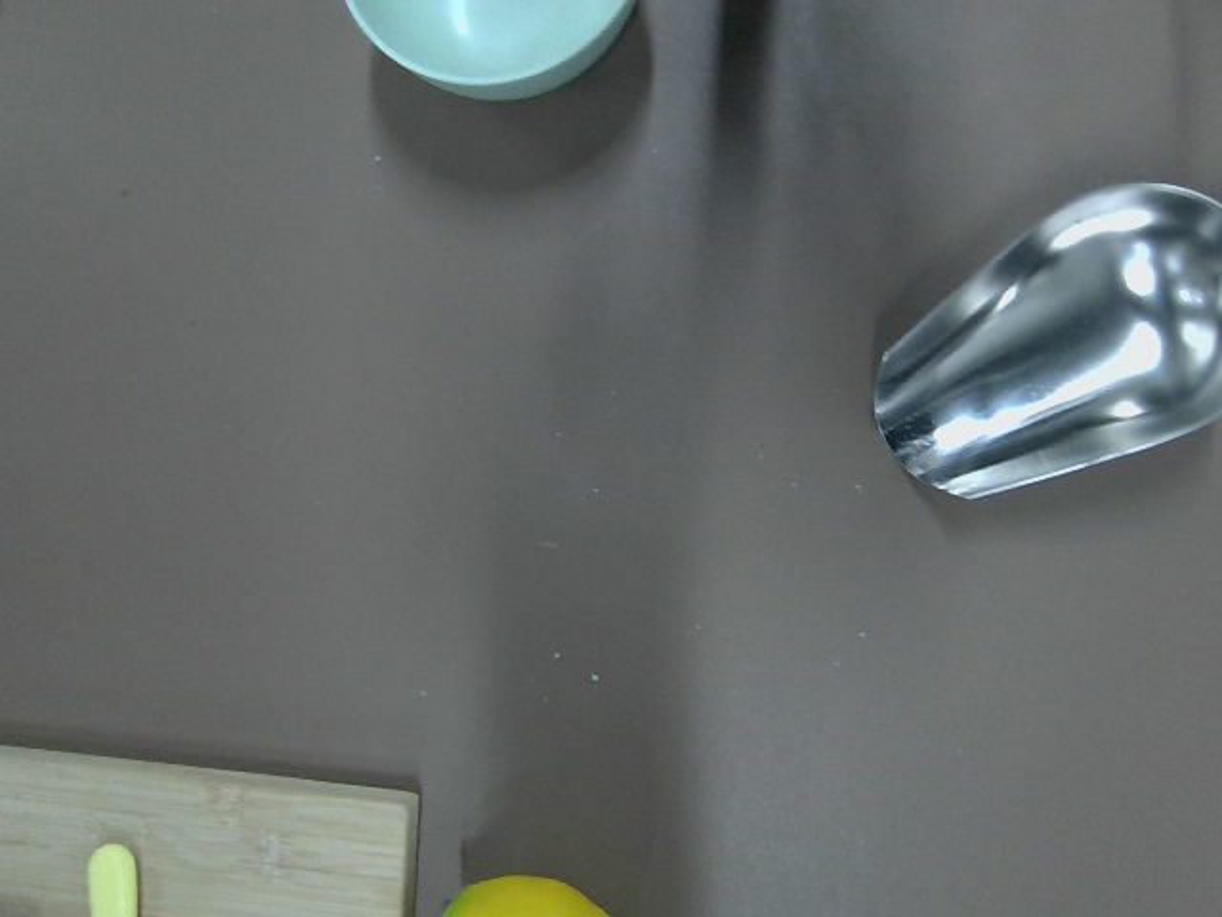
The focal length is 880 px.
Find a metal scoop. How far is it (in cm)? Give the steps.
Position in the image: (1072, 358)
Edge pixels: (1025, 236), (1094, 462)
Size in pixels = √((1094 − 1025)² + (462 − 236)²) = 236 px
True size ≈ 9.4 cm
Distance from the camera = focal length × true size ÷ size in pixels = 880 × 9.4 ÷ 236 = 35.1 cm
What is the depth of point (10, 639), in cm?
43.4
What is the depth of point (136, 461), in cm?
43.0
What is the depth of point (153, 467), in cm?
42.8
